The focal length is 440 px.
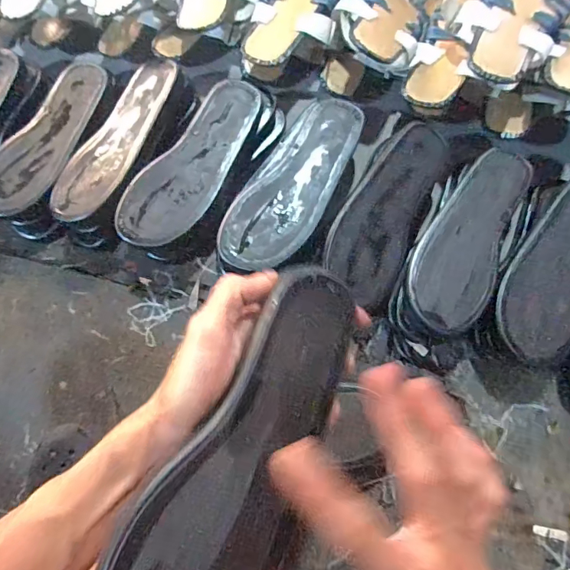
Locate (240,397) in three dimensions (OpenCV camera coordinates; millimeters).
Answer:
(-26, 64, 250)

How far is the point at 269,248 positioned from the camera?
0.51m

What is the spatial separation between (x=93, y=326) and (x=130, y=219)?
161mm

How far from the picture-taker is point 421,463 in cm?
22.5

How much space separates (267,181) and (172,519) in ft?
1.30

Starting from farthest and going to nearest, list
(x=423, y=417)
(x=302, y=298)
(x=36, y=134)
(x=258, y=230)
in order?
(x=36, y=134) → (x=258, y=230) → (x=302, y=298) → (x=423, y=417)

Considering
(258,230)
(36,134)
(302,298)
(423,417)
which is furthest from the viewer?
(36,134)

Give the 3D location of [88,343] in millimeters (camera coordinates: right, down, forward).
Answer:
(-259, 77, 566)

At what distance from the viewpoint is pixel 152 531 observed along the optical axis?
21.5cm

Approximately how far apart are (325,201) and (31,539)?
421mm

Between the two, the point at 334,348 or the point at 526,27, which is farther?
the point at 526,27

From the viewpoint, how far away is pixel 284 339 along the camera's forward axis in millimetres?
274

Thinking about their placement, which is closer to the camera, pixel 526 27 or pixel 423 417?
pixel 423 417

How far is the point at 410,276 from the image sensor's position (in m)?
0.53

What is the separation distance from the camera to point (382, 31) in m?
0.57

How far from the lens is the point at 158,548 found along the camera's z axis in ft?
0.70

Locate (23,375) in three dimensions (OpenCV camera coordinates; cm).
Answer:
(-34.8, 12.1, 56.5)

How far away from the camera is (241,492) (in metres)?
0.24

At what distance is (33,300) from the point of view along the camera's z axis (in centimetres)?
59.7

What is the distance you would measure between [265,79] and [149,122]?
0.611ft

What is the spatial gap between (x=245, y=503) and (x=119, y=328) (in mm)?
384

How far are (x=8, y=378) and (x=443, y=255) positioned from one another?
0.58 meters

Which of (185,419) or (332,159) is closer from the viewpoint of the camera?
(185,419)
